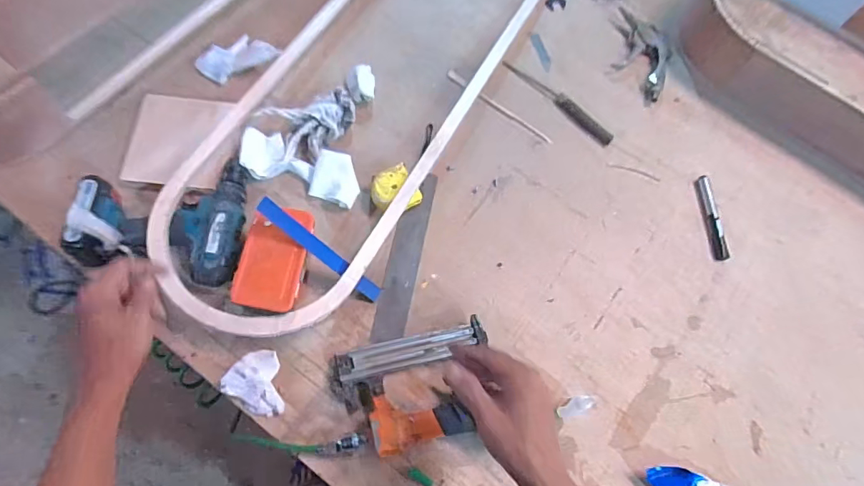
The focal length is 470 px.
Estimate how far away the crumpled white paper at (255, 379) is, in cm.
61.8
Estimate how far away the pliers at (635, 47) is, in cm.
83.7
